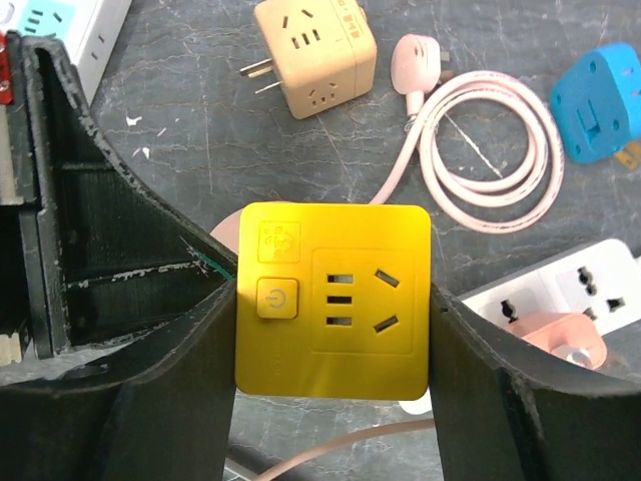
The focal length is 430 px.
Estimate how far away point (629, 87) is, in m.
0.232
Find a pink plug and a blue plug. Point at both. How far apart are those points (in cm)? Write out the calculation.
Pink plug: pixel (418, 55), depth ~ 27.7 cm
Blue plug: pixel (603, 105), depth ~ 24.7 cm
Gap across the image ~ 10.9 cm
Depth gap = 27.7 - 24.7 = 3.0 cm
Total distance = sqrt(gap across the image**2 + depth gap**2) = sqrt(10.9**2 + 3.0**2) = 11.3 cm
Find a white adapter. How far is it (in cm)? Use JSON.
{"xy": [84, 22], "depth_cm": 27.6}
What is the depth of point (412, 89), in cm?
28.5
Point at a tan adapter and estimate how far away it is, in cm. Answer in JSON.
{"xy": [316, 34], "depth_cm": 24.3}
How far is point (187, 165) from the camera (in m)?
0.292
